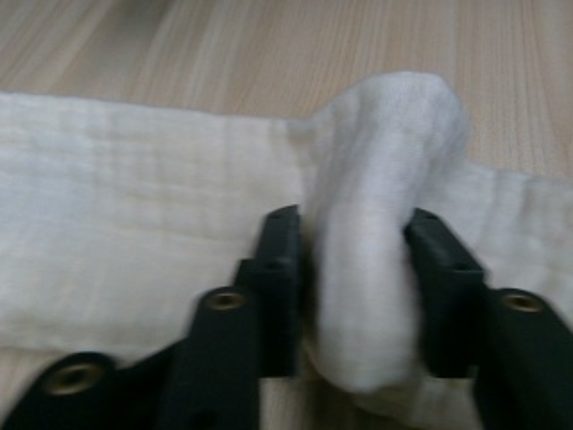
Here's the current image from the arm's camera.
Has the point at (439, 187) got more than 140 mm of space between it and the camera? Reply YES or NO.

NO.

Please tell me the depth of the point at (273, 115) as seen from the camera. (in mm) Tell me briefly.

Maybe 141 mm.

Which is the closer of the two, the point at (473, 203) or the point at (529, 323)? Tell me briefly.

Looks like the point at (529, 323).

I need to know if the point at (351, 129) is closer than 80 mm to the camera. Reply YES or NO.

NO.

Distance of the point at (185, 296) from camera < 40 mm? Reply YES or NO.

NO.

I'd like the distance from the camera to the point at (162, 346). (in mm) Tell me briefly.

Maybe 91 mm.

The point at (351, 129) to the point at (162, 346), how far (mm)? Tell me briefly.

Roughly 70 mm.

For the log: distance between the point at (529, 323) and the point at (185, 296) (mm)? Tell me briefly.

Around 73 mm.

